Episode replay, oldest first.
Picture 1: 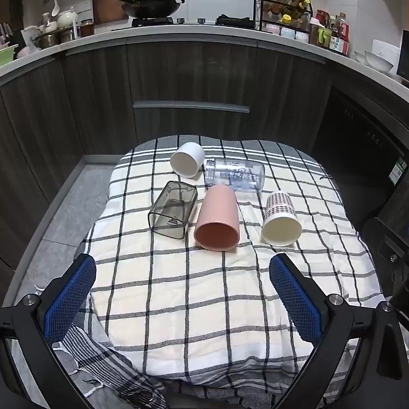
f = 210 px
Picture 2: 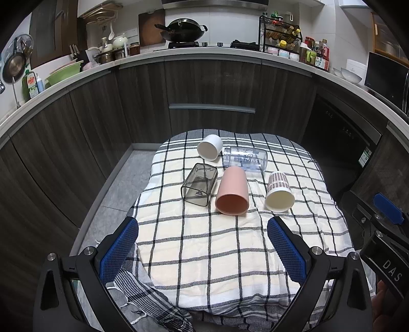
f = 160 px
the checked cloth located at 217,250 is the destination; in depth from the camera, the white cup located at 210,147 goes closer
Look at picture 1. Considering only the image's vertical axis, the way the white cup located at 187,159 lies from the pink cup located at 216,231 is up.
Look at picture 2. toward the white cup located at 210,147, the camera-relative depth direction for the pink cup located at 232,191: farther
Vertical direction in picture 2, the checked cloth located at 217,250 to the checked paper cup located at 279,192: up.
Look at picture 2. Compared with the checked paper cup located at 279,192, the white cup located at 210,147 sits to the left in the photo.
